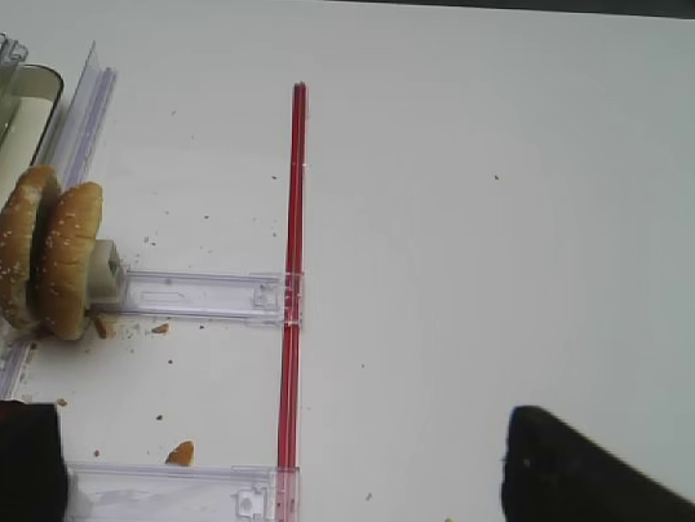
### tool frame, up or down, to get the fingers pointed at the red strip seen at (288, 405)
down

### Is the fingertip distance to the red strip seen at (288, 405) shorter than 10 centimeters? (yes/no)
no

